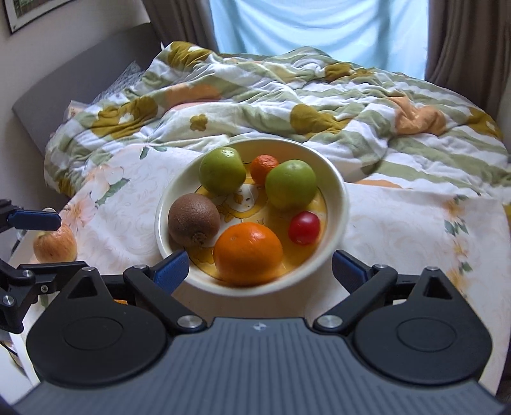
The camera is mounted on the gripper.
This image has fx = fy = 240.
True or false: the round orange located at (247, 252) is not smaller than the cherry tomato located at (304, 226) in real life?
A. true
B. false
A. true
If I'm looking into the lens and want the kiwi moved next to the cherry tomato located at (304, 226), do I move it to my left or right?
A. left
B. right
A. left
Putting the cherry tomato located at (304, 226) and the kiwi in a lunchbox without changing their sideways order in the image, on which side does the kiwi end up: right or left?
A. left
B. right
A. left
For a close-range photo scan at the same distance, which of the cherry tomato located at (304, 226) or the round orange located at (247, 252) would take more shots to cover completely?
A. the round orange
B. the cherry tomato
A. the round orange
